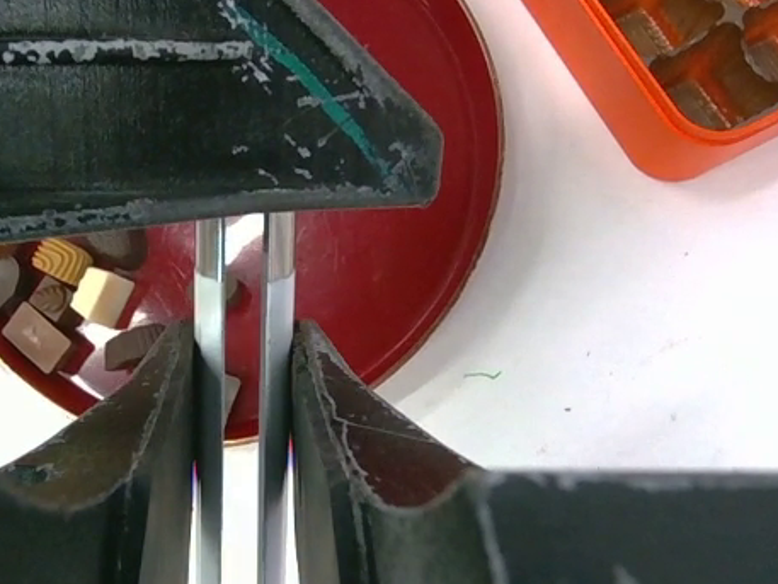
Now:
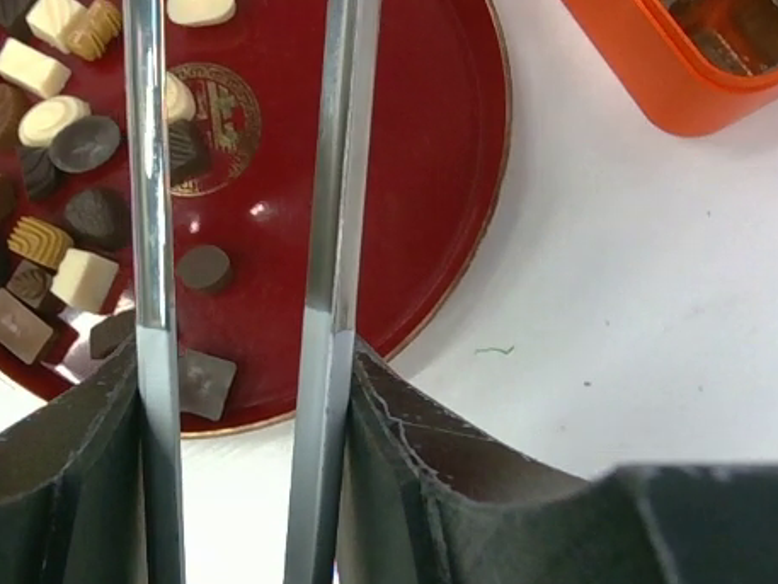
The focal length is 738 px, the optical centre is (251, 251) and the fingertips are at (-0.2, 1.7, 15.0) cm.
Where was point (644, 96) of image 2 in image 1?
[628, 142]
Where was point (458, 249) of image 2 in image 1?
[450, 278]
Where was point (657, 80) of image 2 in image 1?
[639, 129]
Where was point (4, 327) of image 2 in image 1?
[25, 338]
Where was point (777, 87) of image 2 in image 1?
[748, 140]
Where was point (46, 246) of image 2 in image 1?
[68, 263]
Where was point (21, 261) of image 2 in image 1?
[43, 277]
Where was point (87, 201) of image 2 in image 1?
[108, 226]
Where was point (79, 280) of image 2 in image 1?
[97, 296]
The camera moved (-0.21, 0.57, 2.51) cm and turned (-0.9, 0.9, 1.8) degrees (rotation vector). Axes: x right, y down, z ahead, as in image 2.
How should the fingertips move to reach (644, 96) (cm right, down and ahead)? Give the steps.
In image 1: (628, 142)
Lens distortion: small
Corrected for the turn = (628, 142) rotated by (0.9, -0.9, -1.8) degrees = (611, 119)
Shift in x = 611 - 644 = -33 px
Pixels from centre = 611 - 251 = 360 px
Depth = (focal length · move right - pixels from centre · move ahead) / shift = (738 · (-0.21) - 360 · 2.51) / (-33) = (-154.98 - 903.6) / (-33) = -1058.58 / (-33) = 32.1 cm
Right of the camera = (x - centre x) · depth / focal length = (644 - 251) · 32.1 / 738 = 17.1 cm
Down from the camera = (y - centre y) · depth / focal length = (96 - 251) · 32.1 / 738 = -6.7 cm
Offset = (right, down, depth) - fingertips = (17.1, -6.7, 32.1) - (-0.2, 1.7, 15.0) = (17.3, -8.4, 17.1) cm
Between the fingers? no
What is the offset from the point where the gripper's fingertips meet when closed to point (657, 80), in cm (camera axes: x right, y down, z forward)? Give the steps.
In image 1: (639, 129)
Lens distortion: small
Corrected for the turn = (639, 129) rotated by (0.9, -0.9, -1.8) degrees = (621, 106)
Shift in x = 621 - 657 = -36 px
Pixels from centre = 621 - 251 = 370 px
Depth = (focal length · move right - pixels from centre · move ahead) / shift = (738 · (-0.21) - 370 · 2.51) / (-36) = (-154.98 - 928.7) / (-36) = -1083.68 / (-36) = 30.1 cm
Right of the camera ≈ 16.8 cm
Down from the camera ≈ -7.0 cm
Offset = (right, down, depth) - fingertips = (16.8, -7.0, 30.1) - (-0.2, 1.7, 15.0) = (17.0, -8.7, 15.1) cm
Between the fingers? no
